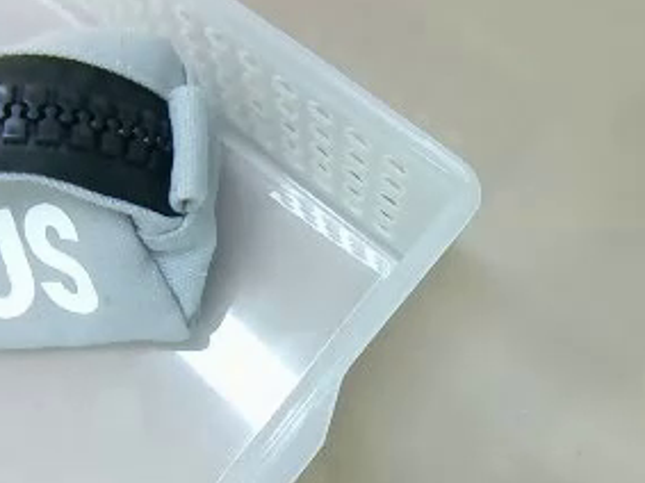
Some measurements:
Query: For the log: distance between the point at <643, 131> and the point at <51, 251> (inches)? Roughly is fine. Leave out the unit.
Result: 8
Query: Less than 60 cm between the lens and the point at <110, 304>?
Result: yep
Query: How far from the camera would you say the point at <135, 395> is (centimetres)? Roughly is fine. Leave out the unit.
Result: 26
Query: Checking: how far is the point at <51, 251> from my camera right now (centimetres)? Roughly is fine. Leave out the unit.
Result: 22
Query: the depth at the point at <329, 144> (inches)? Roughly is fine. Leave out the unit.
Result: 9
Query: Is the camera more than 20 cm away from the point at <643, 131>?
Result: yep
